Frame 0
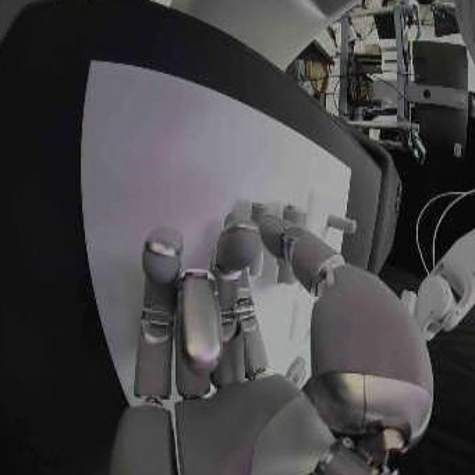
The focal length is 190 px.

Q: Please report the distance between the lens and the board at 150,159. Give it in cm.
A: The distance from the camera to the board at 150,159 is 10.9 centimeters.
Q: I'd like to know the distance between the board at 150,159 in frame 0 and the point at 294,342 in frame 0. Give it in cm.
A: The real-world distance between the board at 150,159 in frame 0 and the point at 294,342 in frame 0 is approximately 27.3 centimeters.
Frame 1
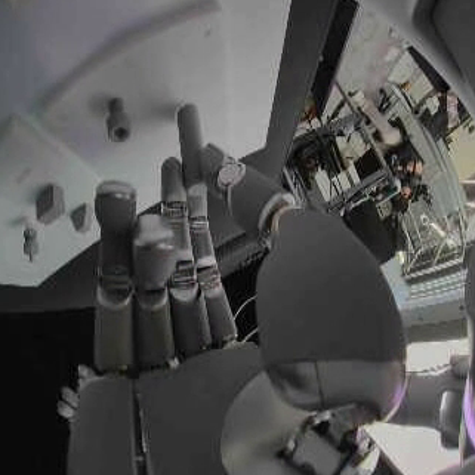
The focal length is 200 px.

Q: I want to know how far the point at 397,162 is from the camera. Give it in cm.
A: From the lens, the point at 397,162 is about 179.3 centimeters away.
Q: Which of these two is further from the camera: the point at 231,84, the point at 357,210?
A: Comparing how far the point at 231,84 and the point at 357,210 are from the camera, the farther is the point at 357,210.
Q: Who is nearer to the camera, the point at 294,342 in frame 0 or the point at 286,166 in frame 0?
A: Between the point at 286,166 in frame 0 and the point at 294,342 in frame 0, the nearer to the camera turns out to be the point at 286,166 in frame 0.
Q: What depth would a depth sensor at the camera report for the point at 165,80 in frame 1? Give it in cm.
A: The scene depth at the point at 165,80 in frame 1 is 10.2 centimeters.
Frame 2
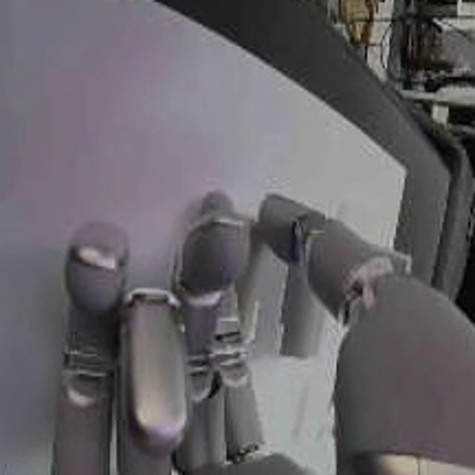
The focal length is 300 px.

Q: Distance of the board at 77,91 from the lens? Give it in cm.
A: The range from the camera to the board at 77,91 is 9.2 centimeters.
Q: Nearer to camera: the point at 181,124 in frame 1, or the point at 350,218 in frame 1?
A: Measured from the camera, the closer of the point at 181,124 in frame 1 and the point at 350,218 in frame 1 is the point at 181,124 in frame 1.
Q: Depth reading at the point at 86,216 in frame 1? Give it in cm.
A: The range from the camera to the point at 86,216 in frame 1 is 14.4 centimeters.
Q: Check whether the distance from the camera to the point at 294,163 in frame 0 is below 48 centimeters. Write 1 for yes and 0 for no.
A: 1
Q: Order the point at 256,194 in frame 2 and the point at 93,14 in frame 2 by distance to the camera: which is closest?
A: For the point at 256,194 in frame 2 versus the point at 93,14 in frame 2, closer to the camera is the point at 93,14 in frame 2.
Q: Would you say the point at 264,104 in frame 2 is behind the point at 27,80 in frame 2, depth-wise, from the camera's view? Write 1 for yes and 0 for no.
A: 1
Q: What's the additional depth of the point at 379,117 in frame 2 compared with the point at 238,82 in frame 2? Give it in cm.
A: With the point at 238,82 in frame 2 set to zero depth, the point at 379,117 in frame 2 sits at 10.7 centimeters.
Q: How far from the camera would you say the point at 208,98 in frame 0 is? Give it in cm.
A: The camera is separated from the point at 208,98 in frame 0 by 12.5 centimeters.
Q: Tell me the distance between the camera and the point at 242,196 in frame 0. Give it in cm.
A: The depth of the point at 242,196 in frame 0 is 15.8 centimeters.
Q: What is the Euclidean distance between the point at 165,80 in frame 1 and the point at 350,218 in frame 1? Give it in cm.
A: The vector from the point at 165,80 in frame 1 to the point at 350,218 in frame 1 has a length of 122.7 centimeters.
